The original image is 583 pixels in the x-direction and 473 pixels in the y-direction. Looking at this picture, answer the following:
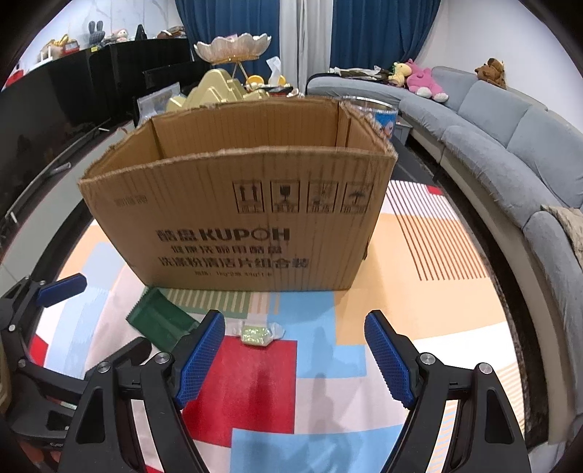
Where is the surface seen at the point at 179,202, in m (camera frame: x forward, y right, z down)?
(0.130, -0.075, -0.031)

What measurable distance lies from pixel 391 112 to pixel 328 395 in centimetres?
33.7

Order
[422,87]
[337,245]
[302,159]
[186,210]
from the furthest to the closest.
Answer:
[422,87] > [337,245] > [186,210] > [302,159]

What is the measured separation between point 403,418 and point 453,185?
1.430 metres

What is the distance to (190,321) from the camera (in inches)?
7.46

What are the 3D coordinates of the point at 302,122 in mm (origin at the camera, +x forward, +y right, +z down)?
(221, 9, -143)

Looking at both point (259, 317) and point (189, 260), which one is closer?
point (189, 260)

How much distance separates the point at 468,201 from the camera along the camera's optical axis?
103.4 cm

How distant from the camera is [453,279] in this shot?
0.765 ft

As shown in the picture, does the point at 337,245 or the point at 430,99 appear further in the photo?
the point at 430,99

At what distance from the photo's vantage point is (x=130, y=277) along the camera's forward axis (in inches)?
9.13

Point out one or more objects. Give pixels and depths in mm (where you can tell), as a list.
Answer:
- small pale green wrapped candy (257, 333): 186 mm
- grey sofa (502, 134)

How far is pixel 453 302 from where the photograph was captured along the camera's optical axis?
21.1cm

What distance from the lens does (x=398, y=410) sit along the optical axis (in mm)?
142

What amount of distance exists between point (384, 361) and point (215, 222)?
13.1 cm

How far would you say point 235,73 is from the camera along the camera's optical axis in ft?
5.918

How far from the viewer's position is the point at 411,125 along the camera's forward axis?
128.7cm

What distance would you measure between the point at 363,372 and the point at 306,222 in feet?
0.453
